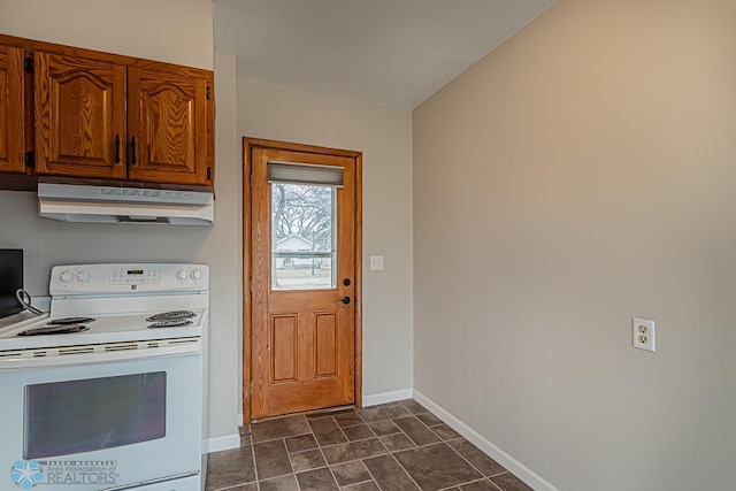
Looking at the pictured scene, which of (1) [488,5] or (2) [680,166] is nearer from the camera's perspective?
(2) [680,166]

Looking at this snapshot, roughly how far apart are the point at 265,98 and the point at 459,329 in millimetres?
2354

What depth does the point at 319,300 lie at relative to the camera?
3.09m

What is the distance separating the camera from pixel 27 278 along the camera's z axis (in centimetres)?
198

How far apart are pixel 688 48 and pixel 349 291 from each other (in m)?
2.55

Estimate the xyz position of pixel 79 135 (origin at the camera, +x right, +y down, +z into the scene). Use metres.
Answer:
(-1.36, -0.52, 1.72)

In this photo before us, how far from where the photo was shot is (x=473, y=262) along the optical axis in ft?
8.49

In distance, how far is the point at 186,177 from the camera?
6.21ft

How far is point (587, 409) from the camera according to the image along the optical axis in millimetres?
1776

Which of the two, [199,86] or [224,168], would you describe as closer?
[199,86]

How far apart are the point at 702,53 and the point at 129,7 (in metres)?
2.65

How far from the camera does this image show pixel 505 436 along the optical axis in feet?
7.46

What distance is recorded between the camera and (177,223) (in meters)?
2.21

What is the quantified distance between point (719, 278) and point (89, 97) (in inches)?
108

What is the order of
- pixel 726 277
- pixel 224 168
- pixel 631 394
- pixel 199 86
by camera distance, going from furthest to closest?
1. pixel 224 168
2. pixel 199 86
3. pixel 631 394
4. pixel 726 277

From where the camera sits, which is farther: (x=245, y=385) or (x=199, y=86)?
(x=245, y=385)

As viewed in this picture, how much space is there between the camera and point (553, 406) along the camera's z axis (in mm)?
1956

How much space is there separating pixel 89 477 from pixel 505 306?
7.25 feet

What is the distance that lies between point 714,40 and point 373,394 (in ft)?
10.0

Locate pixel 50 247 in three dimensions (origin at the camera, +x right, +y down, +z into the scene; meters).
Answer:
(-1.77, 0.01, 2.03)

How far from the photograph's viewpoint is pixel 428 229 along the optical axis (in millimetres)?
3141

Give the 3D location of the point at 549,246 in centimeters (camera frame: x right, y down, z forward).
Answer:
(100, 1, 200)

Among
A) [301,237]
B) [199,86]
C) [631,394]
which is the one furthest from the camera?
[301,237]
